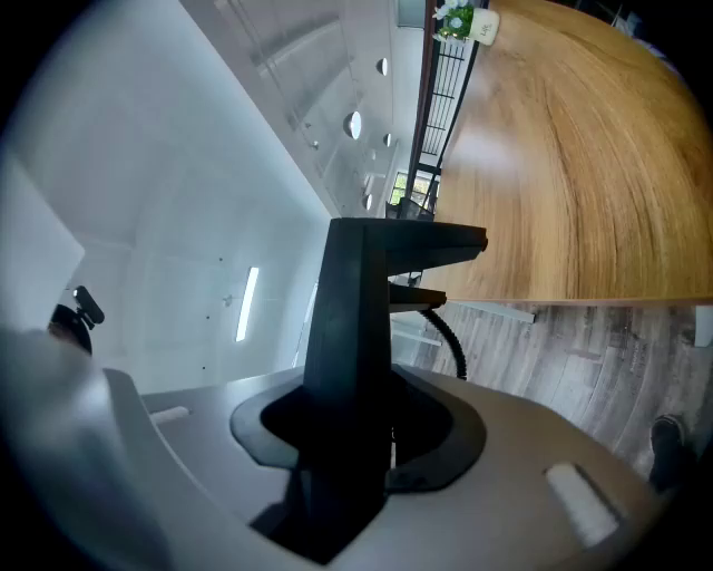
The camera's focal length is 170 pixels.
<question>which one closer to camera, the point at x=301, y=319 or the point at x=482, y=354?</question>
<answer>the point at x=482, y=354</answer>
<question>If I'm looking through this camera, how far away is the point at x=282, y=310 (metres)?</question>
<answer>3.55 m</answer>
<question>What depth would a depth sensor at the camera report for the point at x=453, y=325 (metres)?</question>
<answer>1.92 m</answer>
